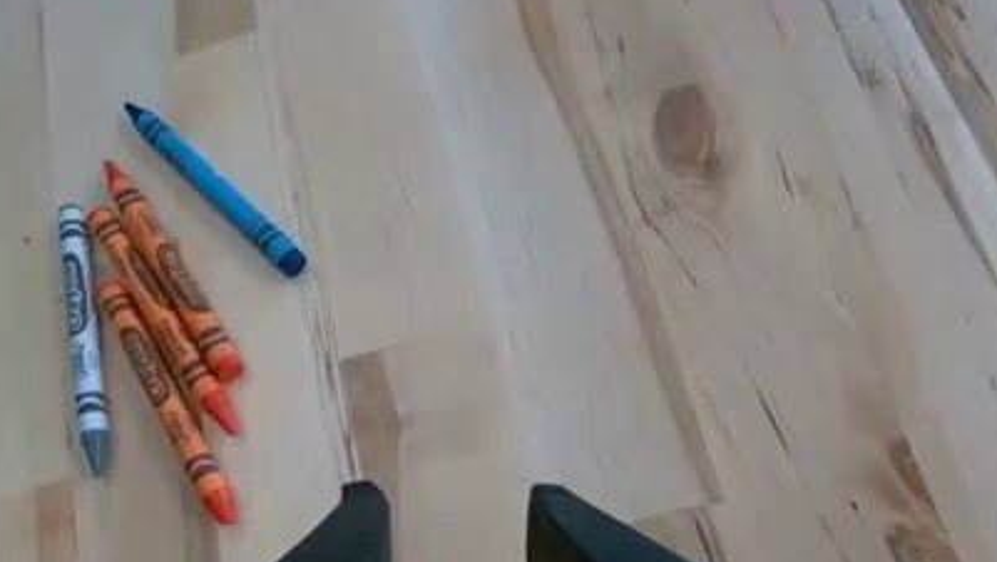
Viewing the camera frame correctly, on which side of the gripper is the blue crayon @ column 264, row 234, left or right?
[A] left [B] right
A
If the camera image were accidentally flipped horizontally twice, which side of the gripper would the orange crayon @ column 210, row 481 be on, right or left?
[A] left [B] right
A
Nudging the orange crayon @ column 210, row 481 so it sits further from the image's vertical centre line means moving it which way, right or left?
[A] right [B] left
B
